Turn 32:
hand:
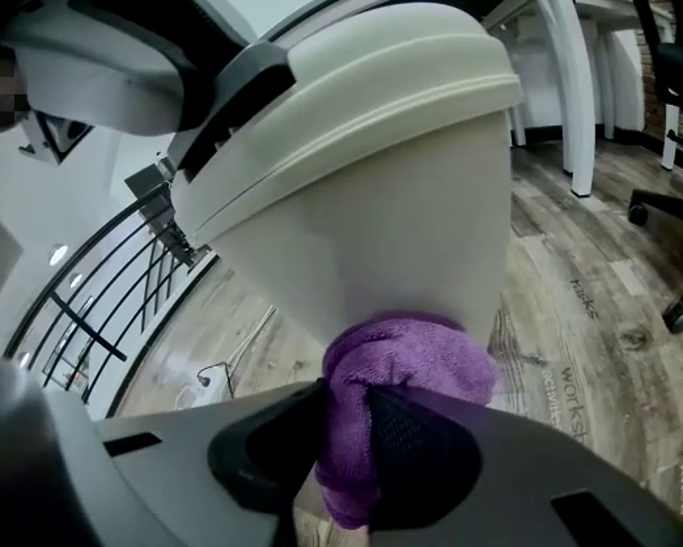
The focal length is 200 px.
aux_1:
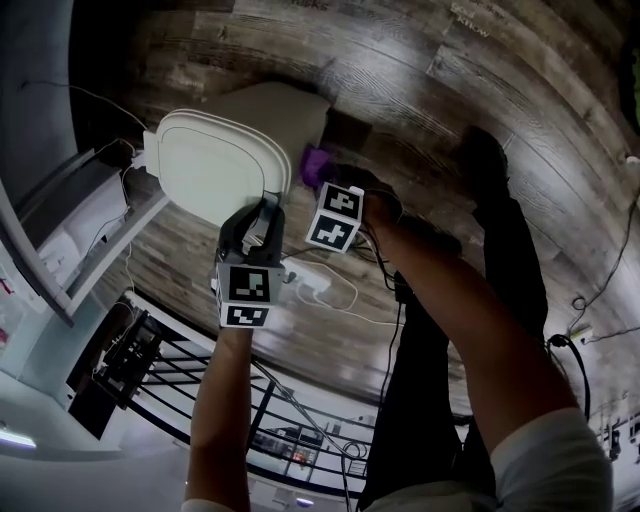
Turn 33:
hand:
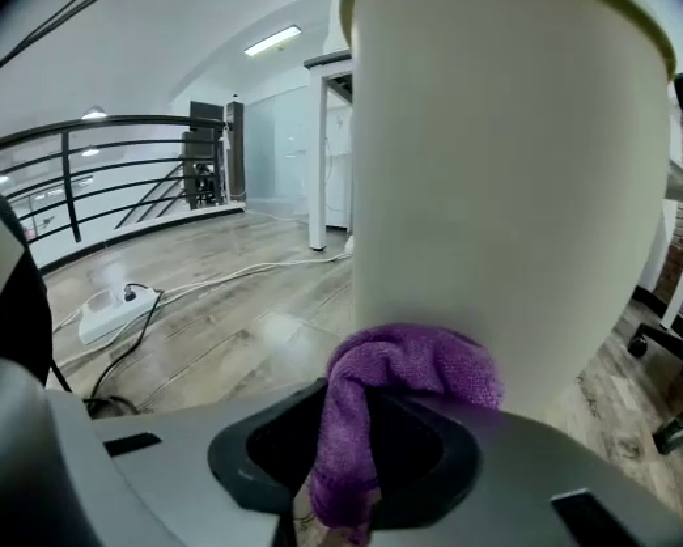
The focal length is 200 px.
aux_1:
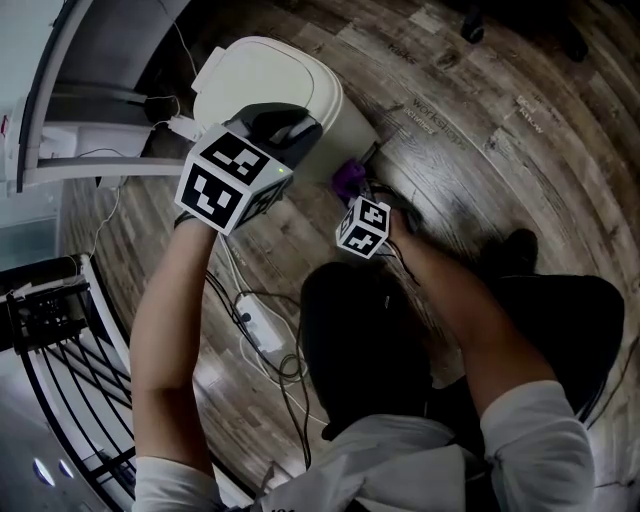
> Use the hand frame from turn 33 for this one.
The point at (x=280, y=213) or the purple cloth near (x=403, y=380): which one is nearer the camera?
The purple cloth near (x=403, y=380).
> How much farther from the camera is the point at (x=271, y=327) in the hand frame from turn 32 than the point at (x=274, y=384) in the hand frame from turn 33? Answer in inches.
15.4 inches.
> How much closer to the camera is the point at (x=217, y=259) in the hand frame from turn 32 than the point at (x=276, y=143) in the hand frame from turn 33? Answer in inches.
66.6 inches.
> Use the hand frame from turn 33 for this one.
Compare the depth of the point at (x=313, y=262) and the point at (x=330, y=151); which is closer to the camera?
The point at (x=313, y=262).
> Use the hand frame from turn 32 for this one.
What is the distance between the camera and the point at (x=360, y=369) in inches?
About 3.6 inches.
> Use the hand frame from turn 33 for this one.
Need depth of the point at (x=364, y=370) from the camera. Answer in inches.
About 3.6 inches.
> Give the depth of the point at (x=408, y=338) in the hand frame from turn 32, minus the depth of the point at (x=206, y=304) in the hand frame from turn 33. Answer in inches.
-12.9 inches.
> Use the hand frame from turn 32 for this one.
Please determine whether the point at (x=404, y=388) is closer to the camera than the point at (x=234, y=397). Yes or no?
Yes.
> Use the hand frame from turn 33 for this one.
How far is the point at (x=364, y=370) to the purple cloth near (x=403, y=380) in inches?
About 0.8 inches.
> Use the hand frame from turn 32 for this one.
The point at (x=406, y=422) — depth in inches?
About 2.5 inches.
